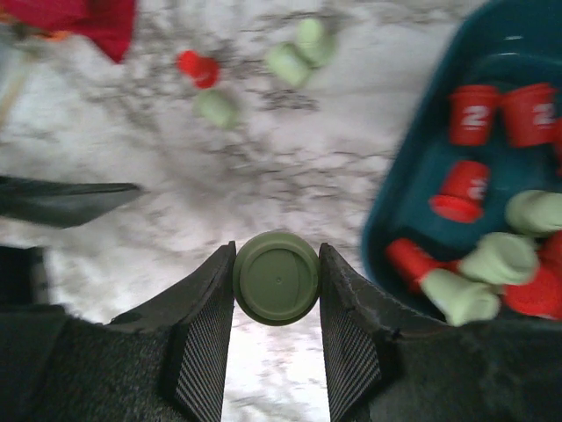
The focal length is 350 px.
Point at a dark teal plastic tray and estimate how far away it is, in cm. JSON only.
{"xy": [506, 47], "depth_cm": 28.2}
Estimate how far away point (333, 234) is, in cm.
33.7
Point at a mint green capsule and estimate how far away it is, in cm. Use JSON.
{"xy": [284, 61], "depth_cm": 33.7}
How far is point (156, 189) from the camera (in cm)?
42.1
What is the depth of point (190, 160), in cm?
40.6
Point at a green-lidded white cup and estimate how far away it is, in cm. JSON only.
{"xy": [465, 301], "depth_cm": 23.2}
